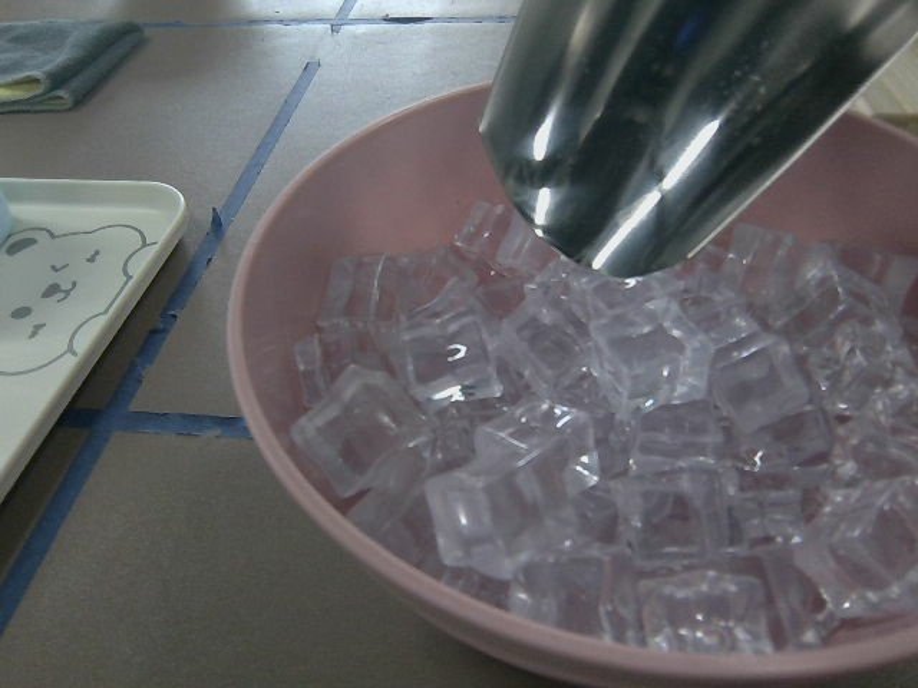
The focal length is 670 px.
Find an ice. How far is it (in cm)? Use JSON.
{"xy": [365, 422], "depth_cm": 16.7}
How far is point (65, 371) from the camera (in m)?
0.281
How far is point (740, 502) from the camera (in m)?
0.164
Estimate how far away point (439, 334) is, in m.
0.195
